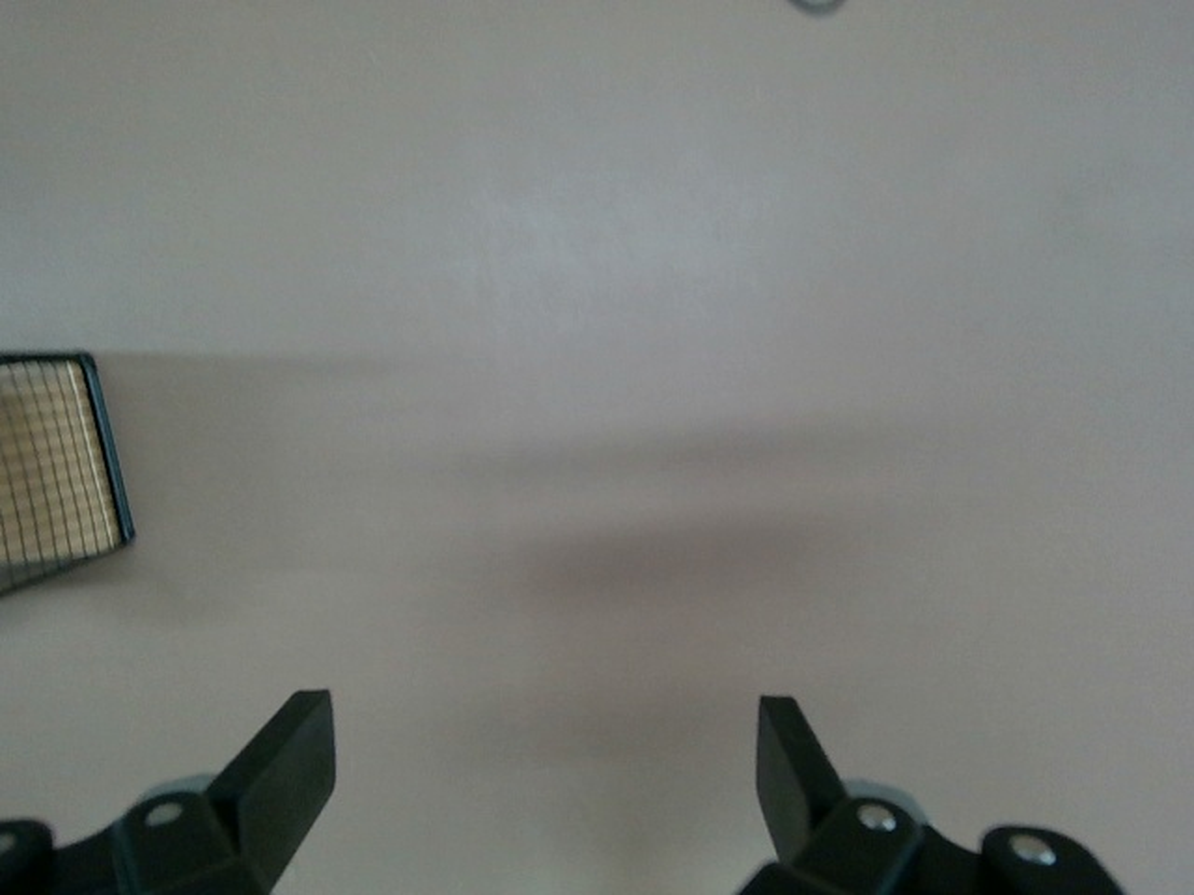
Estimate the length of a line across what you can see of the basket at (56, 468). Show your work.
Real size: about 16.5 cm
Edges: (67, 353), (67, 567)
Apparent size = 567 - 353 = 214 px
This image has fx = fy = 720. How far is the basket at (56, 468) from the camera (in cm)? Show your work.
Depth = focal length * real size / apparent size = 720 * 16.5 / 214 = 55.5 cm
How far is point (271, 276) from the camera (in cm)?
55.0
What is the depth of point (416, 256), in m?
0.544
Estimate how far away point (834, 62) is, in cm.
51.3
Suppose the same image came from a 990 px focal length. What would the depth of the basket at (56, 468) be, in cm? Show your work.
Depth = focal length * real size / apparent size = 990 * 16.5 / 214 = 76.3 cm
